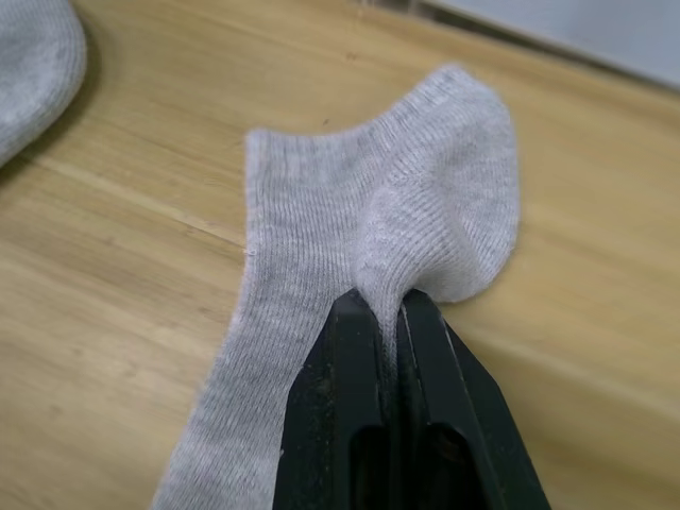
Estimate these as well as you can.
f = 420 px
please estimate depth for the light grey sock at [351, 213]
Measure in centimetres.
10.8 centimetres
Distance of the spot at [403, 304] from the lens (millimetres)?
83 millimetres
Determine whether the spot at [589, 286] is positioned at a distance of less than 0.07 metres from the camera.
No
